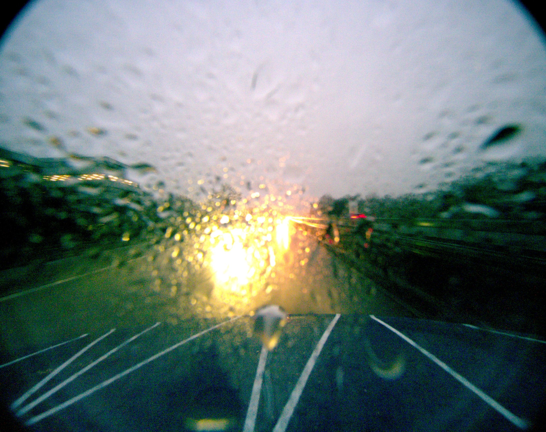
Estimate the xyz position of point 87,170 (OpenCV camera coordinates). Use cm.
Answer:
(-5009, -1288, 5162)

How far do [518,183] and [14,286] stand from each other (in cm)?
6936

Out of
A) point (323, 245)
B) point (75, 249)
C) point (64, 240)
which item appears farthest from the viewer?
point (64, 240)

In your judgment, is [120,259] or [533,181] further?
[533,181]

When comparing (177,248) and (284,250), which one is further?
(177,248)

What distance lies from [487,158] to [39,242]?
94906mm

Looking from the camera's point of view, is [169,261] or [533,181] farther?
[533,181]

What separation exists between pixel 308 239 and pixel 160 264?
30.7 ft

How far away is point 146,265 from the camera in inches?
276

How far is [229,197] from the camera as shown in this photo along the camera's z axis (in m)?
44.5

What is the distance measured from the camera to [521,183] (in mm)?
39709

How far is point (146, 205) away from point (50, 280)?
155 feet

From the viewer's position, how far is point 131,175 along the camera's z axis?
60.7 metres

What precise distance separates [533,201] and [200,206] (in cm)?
7309

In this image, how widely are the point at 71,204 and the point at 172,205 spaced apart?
2835 cm

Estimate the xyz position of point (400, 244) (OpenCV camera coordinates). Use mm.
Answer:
(3487, 723, 5272)

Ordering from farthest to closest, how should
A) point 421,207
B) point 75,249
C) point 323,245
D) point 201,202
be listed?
point 201,202 > point 421,207 > point 75,249 > point 323,245

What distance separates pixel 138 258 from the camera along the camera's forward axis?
8460 millimetres

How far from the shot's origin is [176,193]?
5810 cm

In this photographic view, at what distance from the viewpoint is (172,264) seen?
7.25 meters

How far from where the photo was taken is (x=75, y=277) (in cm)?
590

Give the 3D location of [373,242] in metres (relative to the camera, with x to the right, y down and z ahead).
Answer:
(3.49, 0.84, 6.75)

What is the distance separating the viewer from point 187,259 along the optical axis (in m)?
8.02
